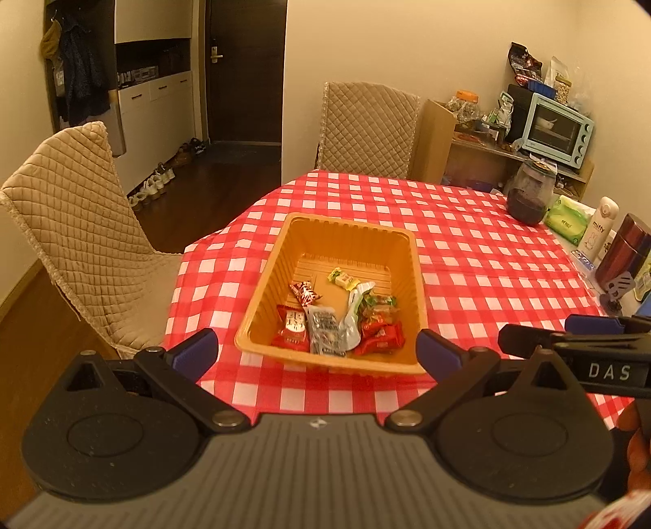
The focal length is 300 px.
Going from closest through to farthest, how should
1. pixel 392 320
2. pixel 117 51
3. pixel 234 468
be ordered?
pixel 234 468 → pixel 392 320 → pixel 117 51

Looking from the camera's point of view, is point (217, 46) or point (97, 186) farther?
point (217, 46)

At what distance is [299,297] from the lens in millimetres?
436

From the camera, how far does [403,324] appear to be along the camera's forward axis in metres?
0.39

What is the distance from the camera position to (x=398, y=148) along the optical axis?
1.29 metres

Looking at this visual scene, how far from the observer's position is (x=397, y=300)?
0.43 metres

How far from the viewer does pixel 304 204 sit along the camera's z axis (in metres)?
0.66

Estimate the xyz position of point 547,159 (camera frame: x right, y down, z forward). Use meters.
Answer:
(1.158, -0.488, 1.134)

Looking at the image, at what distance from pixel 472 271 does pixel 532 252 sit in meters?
0.23

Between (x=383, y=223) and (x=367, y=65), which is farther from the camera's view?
(x=367, y=65)

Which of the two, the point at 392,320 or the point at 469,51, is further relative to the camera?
the point at 469,51

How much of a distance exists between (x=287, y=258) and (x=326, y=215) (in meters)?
0.21

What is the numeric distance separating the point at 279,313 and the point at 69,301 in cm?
63.1

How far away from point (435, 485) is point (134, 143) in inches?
100.06

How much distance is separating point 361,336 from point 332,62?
1.39 meters

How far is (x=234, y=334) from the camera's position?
0.39 m

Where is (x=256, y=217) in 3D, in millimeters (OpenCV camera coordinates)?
(-124, -80, 608)

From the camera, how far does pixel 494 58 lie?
3.712 ft

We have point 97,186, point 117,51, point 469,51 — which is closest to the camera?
point 97,186

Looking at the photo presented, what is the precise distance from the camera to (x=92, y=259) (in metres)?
0.68

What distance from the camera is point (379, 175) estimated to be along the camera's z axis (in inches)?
54.18

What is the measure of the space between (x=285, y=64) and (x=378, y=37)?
1.589 ft

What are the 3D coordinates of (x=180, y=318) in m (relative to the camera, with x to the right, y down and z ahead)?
(-0.213, 0.096, 0.434)
